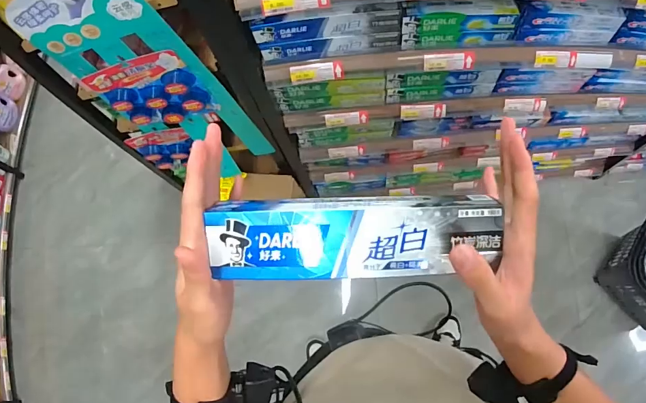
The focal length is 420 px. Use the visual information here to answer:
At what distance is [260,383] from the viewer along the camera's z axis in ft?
1.27

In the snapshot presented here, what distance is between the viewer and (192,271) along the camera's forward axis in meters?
0.28

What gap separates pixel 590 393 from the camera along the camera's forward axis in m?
0.32

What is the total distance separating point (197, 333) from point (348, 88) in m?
0.59

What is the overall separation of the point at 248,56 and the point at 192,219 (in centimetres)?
44.8

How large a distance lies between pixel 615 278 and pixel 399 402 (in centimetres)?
124.4

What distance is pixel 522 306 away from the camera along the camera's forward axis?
0.941ft

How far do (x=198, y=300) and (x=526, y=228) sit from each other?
0.26 m

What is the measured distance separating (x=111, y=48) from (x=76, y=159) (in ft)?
5.02

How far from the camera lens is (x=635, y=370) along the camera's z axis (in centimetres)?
132.5

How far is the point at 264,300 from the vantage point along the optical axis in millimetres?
1535

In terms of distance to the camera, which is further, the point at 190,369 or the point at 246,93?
the point at 246,93

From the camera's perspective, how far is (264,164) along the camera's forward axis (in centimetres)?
124.1

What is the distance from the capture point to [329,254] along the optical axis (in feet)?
1.05

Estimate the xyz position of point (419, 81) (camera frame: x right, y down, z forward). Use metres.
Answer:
(0.190, -0.238, 0.795)

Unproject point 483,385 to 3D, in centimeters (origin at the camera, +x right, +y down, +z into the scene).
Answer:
(15.9, 18.9, 37.5)

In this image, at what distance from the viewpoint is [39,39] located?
1.762 ft

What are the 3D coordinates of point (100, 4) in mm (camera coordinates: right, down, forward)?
(-331, -281, 499)

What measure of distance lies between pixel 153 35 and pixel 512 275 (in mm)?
604
